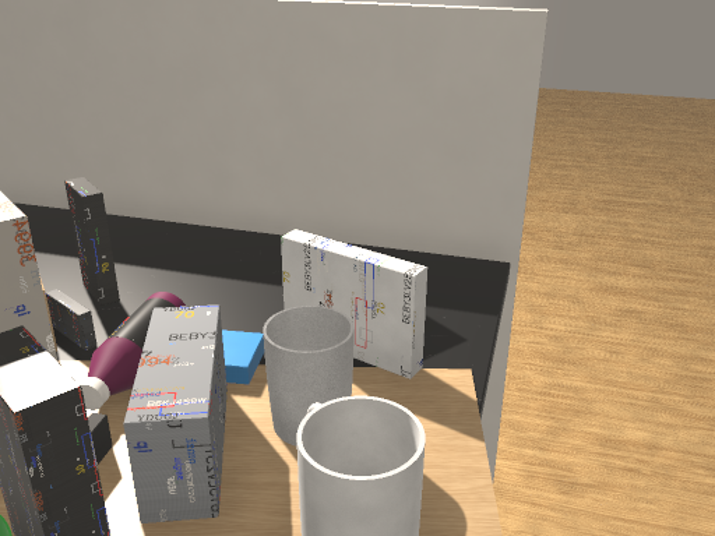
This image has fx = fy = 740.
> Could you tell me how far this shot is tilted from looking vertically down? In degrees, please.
63°
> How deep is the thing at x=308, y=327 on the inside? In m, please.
0.099 meters
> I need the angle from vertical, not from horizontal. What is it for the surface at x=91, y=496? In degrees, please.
0°
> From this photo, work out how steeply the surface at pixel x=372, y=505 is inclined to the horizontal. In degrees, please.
90°
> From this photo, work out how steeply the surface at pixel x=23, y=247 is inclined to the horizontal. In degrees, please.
90°
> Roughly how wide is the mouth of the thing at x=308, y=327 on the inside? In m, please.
0.077 meters
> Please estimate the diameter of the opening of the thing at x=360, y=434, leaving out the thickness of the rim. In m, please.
0.088 meters
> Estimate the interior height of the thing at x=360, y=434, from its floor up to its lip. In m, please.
0.093 meters
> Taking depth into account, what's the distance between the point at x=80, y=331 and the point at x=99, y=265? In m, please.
0.107 meters
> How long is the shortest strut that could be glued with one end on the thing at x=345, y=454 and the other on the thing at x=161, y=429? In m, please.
0.068 meters
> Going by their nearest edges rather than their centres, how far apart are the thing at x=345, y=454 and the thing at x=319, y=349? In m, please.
0.028 meters
